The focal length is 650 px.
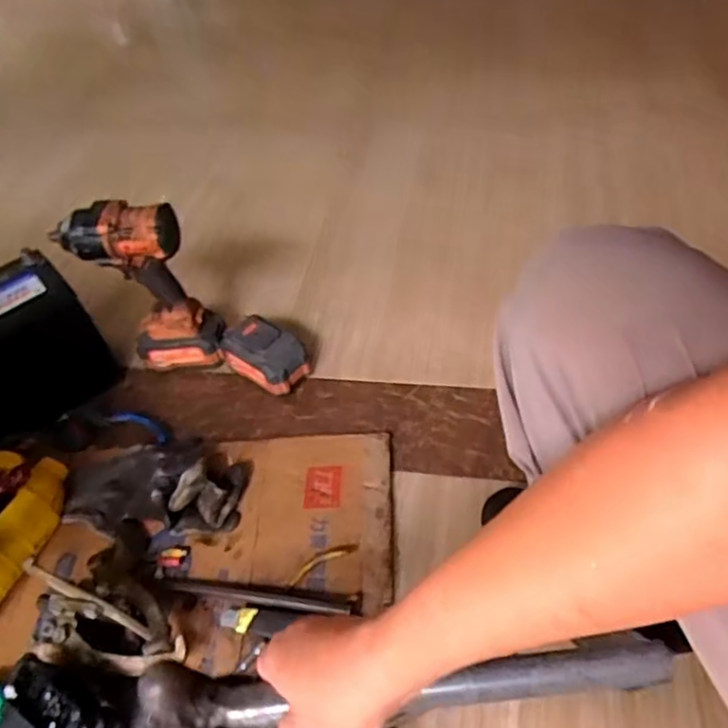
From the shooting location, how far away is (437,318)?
1.088m

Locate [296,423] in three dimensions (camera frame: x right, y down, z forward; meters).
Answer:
(-0.098, 0.086, 0.939)

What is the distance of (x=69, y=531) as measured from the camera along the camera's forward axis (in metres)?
0.845

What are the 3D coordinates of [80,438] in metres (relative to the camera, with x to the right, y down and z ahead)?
(-0.423, 0.111, 0.965)

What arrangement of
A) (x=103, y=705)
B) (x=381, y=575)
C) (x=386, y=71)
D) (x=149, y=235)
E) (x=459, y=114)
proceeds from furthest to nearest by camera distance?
(x=386, y=71)
(x=459, y=114)
(x=149, y=235)
(x=381, y=575)
(x=103, y=705)

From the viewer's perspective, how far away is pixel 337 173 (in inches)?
57.27

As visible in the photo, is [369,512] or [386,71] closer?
[369,512]

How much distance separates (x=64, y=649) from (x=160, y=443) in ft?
0.933

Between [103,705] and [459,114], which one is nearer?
[103,705]

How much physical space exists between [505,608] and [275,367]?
0.669 meters

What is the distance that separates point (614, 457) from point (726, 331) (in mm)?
106

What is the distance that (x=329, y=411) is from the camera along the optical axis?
95.2 centimetres

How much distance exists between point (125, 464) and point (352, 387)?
1.115ft

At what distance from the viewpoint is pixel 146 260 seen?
0.904 m

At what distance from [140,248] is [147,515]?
0.349 m

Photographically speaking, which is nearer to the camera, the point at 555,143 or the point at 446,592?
the point at 446,592

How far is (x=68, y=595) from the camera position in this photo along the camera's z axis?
0.708 meters

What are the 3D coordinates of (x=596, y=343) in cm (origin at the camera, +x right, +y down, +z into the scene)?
(12.4, -1.1, 34.5)

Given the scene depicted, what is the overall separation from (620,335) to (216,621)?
0.593 m

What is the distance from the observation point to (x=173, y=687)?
407 millimetres

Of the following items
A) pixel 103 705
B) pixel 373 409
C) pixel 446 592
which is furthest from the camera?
pixel 373 409

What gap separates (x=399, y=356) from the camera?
40.30 inches

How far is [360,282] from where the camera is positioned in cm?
117.1
